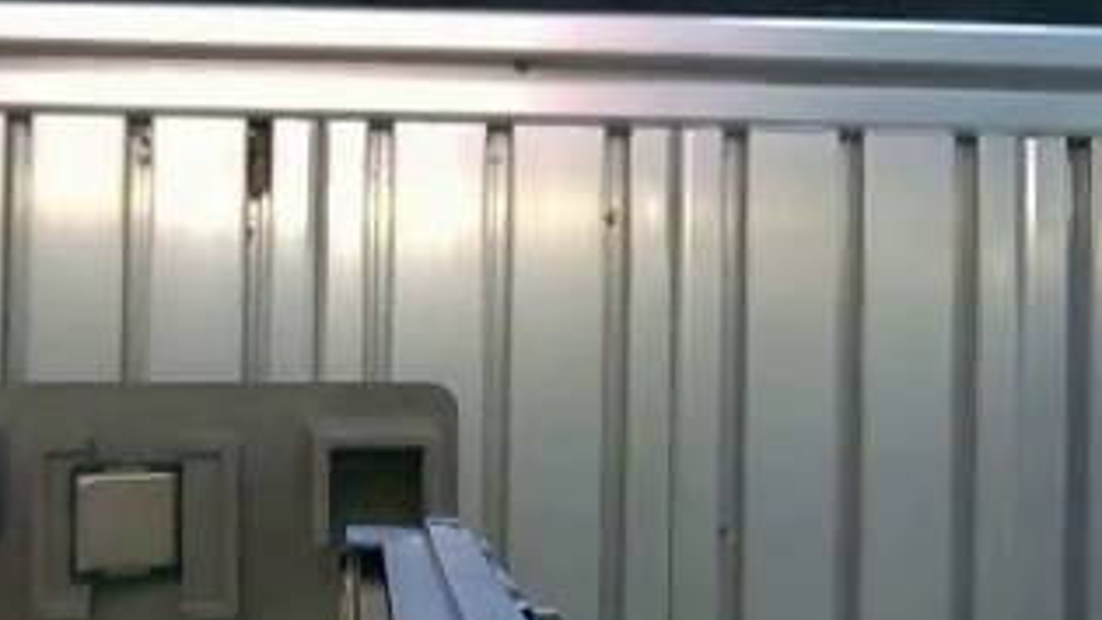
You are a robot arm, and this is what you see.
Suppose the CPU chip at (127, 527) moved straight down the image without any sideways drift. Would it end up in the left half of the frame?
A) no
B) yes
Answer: B)
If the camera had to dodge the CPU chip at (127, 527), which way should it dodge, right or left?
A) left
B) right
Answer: B)
